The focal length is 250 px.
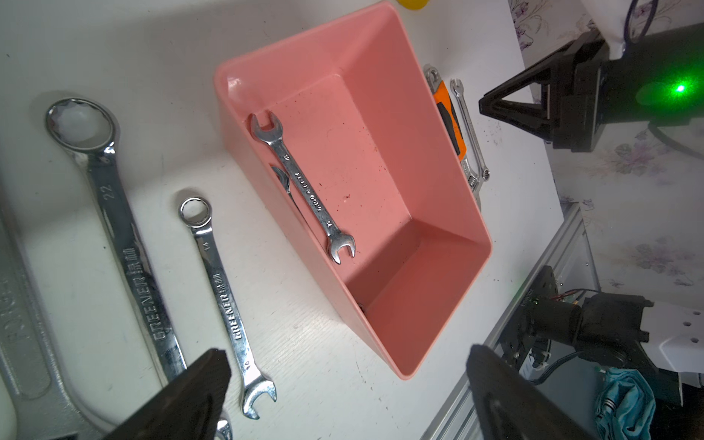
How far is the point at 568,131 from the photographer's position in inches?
8.72

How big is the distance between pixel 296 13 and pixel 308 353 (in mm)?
307

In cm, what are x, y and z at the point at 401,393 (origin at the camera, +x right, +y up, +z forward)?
(5.8, -19.1, 30.2)

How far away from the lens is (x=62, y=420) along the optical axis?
15.1 centimetres

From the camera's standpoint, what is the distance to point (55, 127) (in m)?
0.152

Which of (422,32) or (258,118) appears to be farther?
(422,32)

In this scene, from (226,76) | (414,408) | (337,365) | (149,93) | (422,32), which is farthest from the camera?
(422,32)

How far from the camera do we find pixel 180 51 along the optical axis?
18.9 centimetres

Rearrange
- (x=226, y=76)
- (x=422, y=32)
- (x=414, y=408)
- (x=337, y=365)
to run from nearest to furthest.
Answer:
(x=226, y=76) → (x=337, y=365) → (x=414, y=408) → (x=422, y=32)

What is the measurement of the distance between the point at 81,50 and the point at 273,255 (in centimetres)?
18.2

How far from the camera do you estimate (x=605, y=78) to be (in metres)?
0.201

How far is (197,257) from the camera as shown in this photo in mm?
193

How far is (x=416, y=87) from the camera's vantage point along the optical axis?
0.722 feet

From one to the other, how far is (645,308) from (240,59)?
58.5cm

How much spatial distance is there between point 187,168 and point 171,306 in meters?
0.096

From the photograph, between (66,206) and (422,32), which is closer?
(66,206)

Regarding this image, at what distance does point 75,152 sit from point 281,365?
0.208m

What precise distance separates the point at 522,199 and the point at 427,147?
325 millimetres

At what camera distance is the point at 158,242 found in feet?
0.593

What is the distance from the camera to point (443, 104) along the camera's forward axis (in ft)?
1.132

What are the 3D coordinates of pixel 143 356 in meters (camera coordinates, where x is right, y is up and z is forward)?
(-0.145, -0.089, 0.175)

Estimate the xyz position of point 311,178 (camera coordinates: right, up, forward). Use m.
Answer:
(-0.039, 0.038, 0.244)

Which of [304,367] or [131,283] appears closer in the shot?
[131,283]
